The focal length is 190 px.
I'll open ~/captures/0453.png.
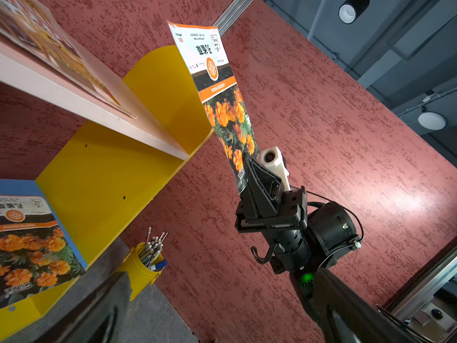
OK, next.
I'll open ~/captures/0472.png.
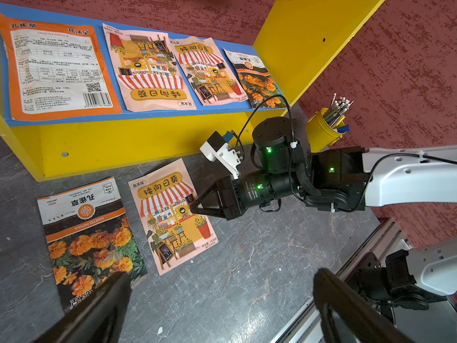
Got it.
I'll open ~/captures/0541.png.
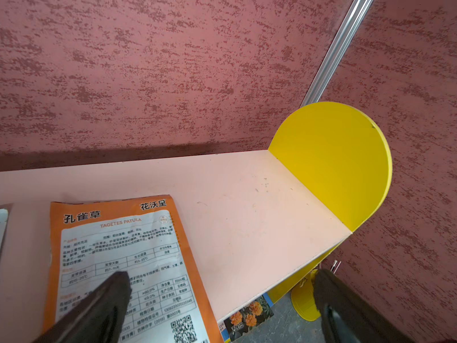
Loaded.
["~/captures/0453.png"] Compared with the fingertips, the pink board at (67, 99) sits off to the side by 9.7 centimetres left.
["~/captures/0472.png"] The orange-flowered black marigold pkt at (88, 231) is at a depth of 31.2 centimetres.
